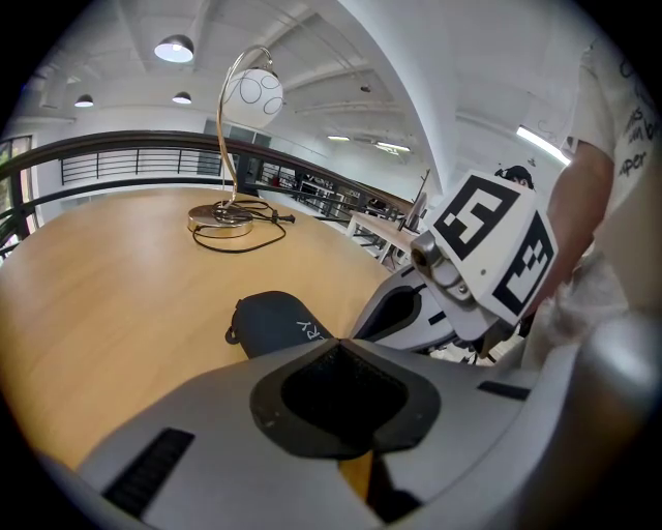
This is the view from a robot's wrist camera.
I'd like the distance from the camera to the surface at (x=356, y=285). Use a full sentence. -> Looking through the camera, the surface at (x=356, y=285) is about 1.0 feet away.
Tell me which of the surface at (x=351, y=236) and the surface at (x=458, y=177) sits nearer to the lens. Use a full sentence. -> Depth-wise, of the surface at (x=351, y=236) and the surface at (x=458, y=177), the nearer is the surface at (x=351, y=236).
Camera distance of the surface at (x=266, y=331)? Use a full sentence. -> The surface at (x=266, y=331) sits 0.4 feet from the camera.
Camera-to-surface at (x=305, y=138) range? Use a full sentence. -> The scene depth at the surface at (x=305, y=138) is 16.6 feet.
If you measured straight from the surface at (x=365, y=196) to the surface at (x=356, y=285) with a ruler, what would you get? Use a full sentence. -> Measured point to point, the surface at (x=365, y=196) and the surface at (x=356, y=285) are 5.3 feet apart.
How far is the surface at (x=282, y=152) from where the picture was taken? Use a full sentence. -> The distance between the lens and the surface at (x=282, y=152) is 2.8 feet.
